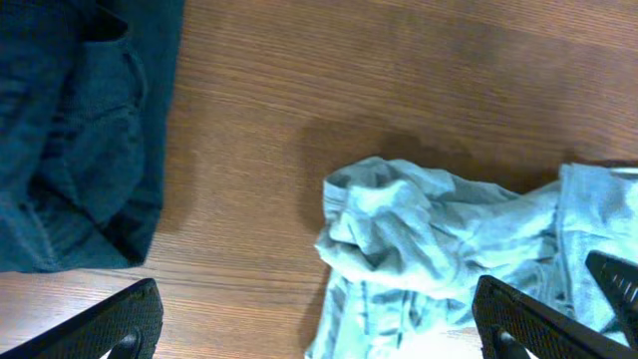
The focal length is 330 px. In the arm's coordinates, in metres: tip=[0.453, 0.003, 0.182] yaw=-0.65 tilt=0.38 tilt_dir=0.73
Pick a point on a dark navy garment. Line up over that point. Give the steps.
Dark navy garment: pixel (90, 51)
Spot straight below the gripper: (302, 200)
Error right in the picture ~ -0.128 m
Error up in the picture ~ 0.100 m
Picture right, in the arm's axes = (cos(yaw), sin(yaw)) = (cos(-0.65), sin(-0.65)) = (0.796, -0.605)
Picture up, in the arm's axes = (-sin(yaw), cos(yaw)) = (0.605, 0.796)
Move = error right * picture right + error up * picture up = -0.128 * (0.796, -0.605) + 0.100 * (0.605, 0.796) = (-0.041, 0.157) m
Goal = tip + move = (0.453, 0.003) + (-0.041, 0.157) = (0.412, 0.160) m
Length of the move = sqrt((-0.041)**2 + 0.157**2) = 0.162 m
Already lined up (within 0.02 m)? 0.162 >= 0.02, so no
